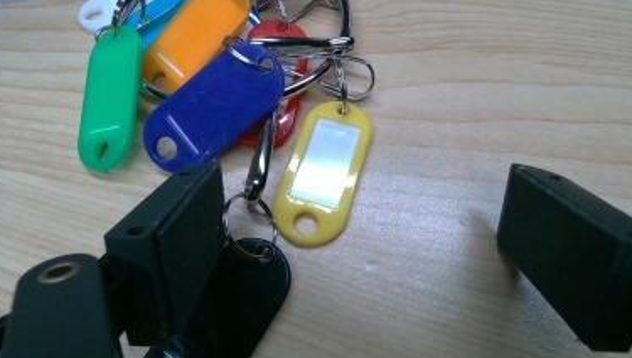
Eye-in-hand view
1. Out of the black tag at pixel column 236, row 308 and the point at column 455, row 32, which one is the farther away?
the point at column 455, row 32
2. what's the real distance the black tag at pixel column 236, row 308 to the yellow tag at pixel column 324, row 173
43 millimetres
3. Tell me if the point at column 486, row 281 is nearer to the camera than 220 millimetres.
yes
